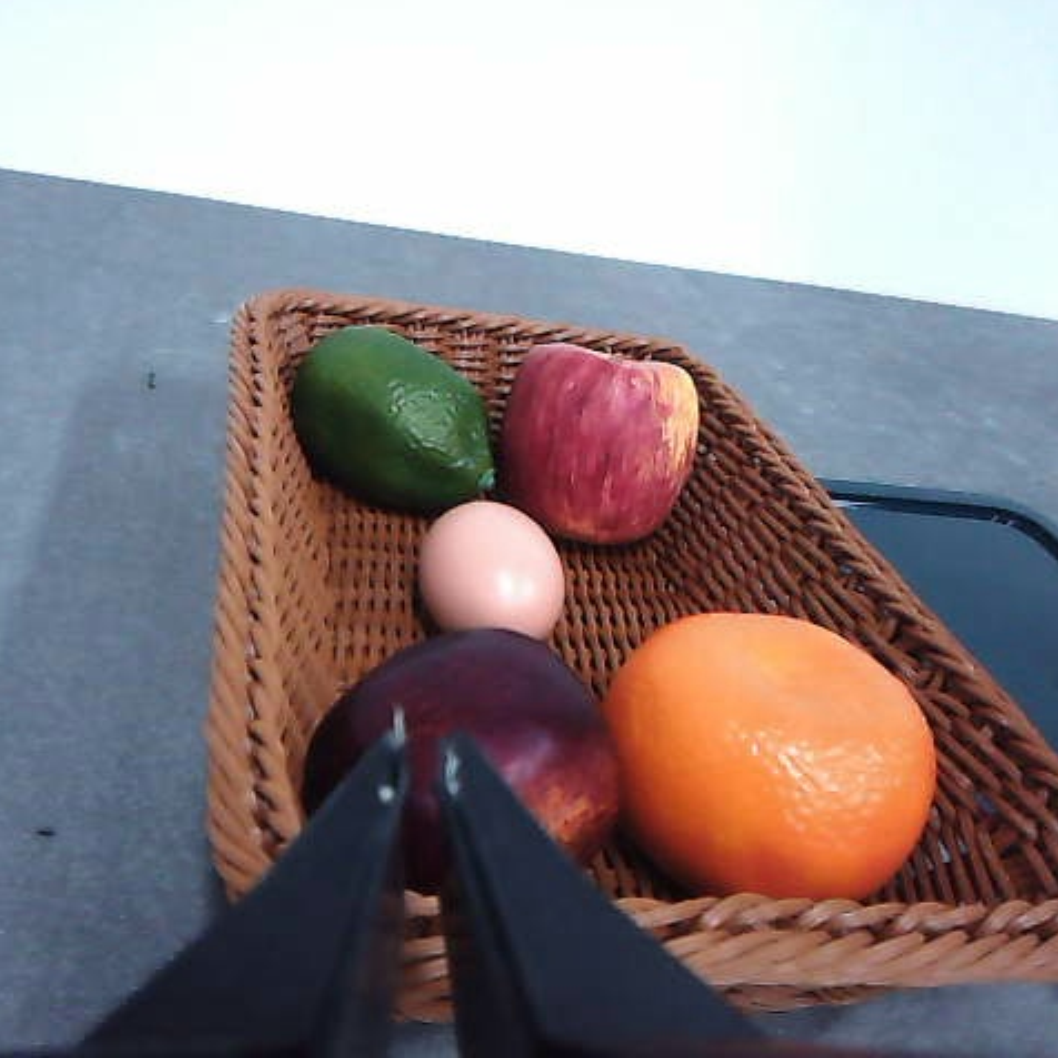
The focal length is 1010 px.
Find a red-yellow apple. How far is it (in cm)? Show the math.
Position in the image: (596, 445)
Opposite edges: (503, 428), (693, 466)
Apparent size = √((693 − 503)² + (466 − 428)²) = 194 px
Physical size ≈ 6.8 cm
Depth = focal length × physical size / apparent size = 1010 × 6.8 / 194 = 35.4 cm
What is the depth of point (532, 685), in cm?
21.6
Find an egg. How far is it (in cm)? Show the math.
Position in the image: (494, 572)
Opposite edges: (418, 560), (562, 576)
Apparent size = √((562 − 418)² + (576 − 560)²) = 145 px
Physical size ≈ 4.4 cm
Depth = focal length × physical size / apparent size = 1010 × 4.4 / 145 = 30.6 cm
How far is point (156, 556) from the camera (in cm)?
34.4
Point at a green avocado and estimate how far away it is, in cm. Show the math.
Position in the image: (390, 421)
Opposite edges: (296, 370), (494, 480)
Apparent size = √((494 − 296)² + (480 − 370)²) = 227 px
Physical size ≈ 8.3 cm
Depth = focal length × physical size / apparent size = 1010 × 8.3 / 227 = 36.9 cm
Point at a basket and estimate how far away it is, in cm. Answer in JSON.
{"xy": [276, 614], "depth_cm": 23.2}
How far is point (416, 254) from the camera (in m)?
0.679
